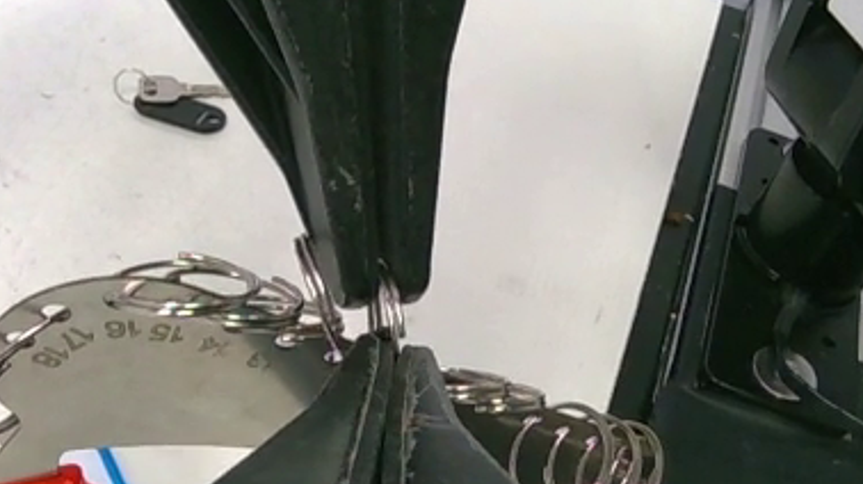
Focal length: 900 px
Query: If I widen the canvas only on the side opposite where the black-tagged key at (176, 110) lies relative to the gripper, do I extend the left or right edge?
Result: right
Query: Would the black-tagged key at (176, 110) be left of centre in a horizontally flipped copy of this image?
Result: no
